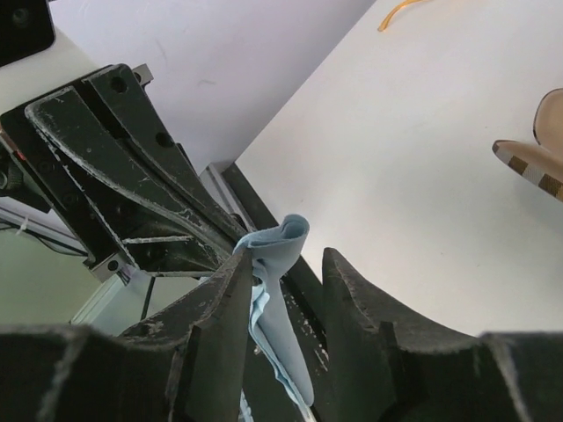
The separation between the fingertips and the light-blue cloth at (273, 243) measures 0.7 cm.
